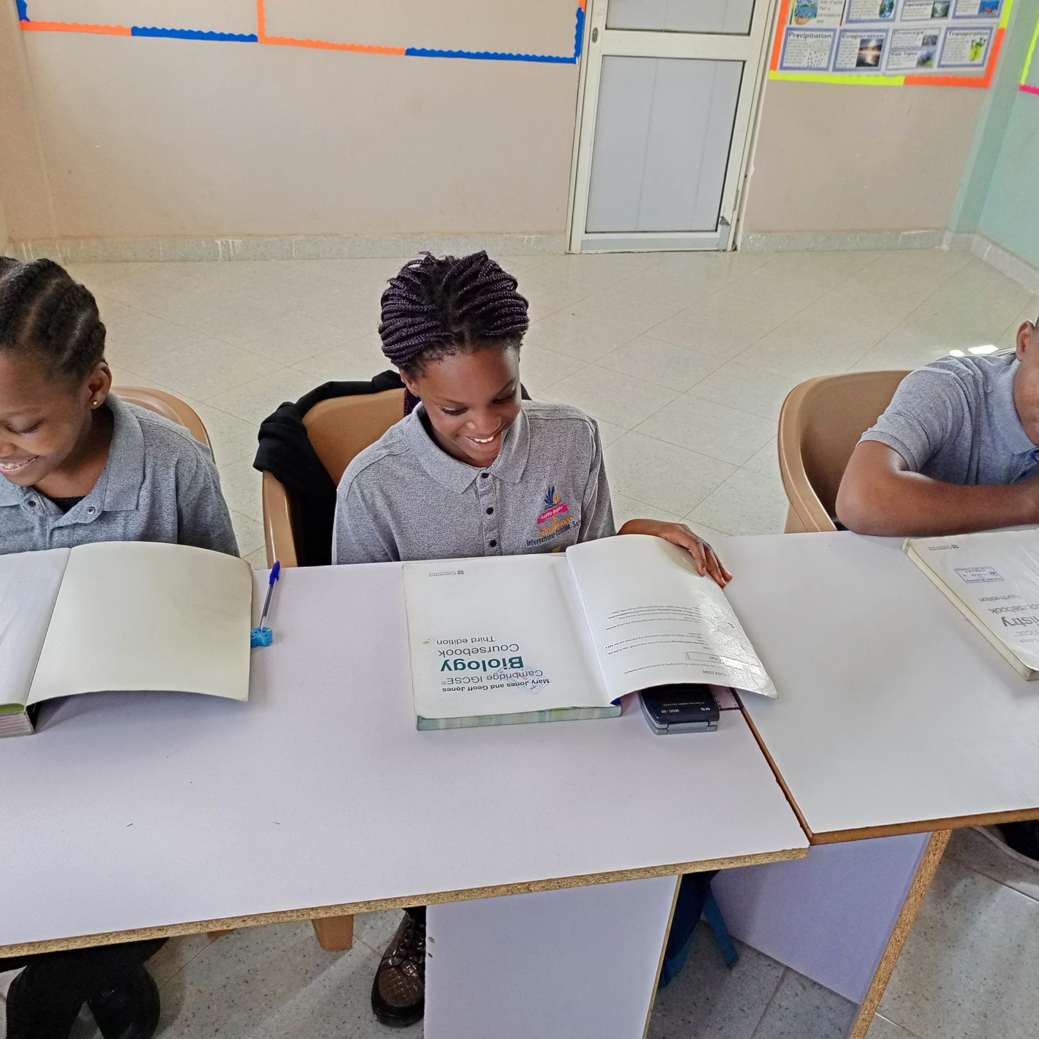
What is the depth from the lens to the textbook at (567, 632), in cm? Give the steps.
Opposite edges: (408, 651), (734, 611)
Real span across the line of sight ≈ 38.6 cm
Span in pixels = √((734 - 408)² + (651 - 611)²) = 328 px
Focal length ≈ 1000 px
Distance from the camera = focal length · real span / span in pixels = 1000 · 38.6 / 328 = 117.7 cm
